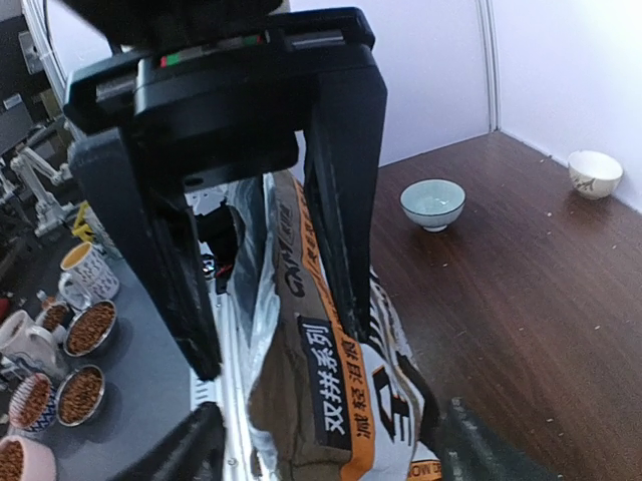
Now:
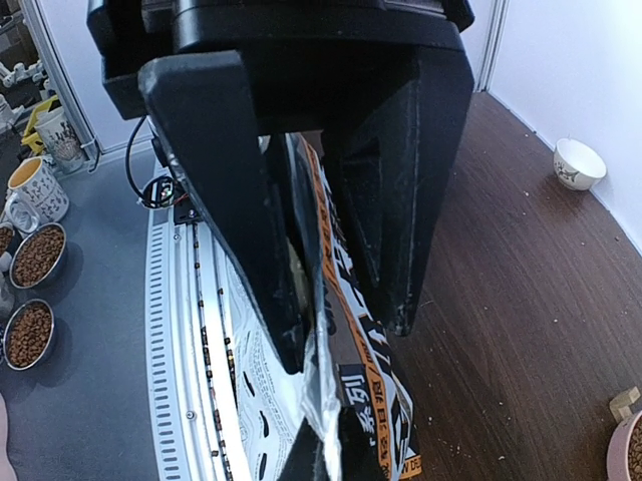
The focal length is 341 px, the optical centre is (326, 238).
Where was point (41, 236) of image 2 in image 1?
[93, 312]
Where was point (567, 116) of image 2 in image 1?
[574, 131]
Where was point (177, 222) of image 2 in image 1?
[218, 292]
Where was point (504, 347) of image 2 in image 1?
[545, 363]
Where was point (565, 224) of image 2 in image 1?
[592, 234]
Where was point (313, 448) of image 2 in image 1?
on the gripper
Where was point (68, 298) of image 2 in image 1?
[119, 364]
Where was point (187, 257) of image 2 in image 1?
[228, 321]
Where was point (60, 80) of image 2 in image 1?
hidden
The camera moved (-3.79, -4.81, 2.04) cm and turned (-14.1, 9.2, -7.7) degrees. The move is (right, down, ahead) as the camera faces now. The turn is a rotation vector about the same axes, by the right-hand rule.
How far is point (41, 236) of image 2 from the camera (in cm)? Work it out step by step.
Match in image 1: (93, 312)
Lens distortion: too large to triangulate
Estimated depth ≈ 46.0 cm
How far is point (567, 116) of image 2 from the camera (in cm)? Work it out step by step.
Match in image 1: (574, 131)
Lens distortion: too large to triangulate
Estimated depth ≈ 58.5 cm
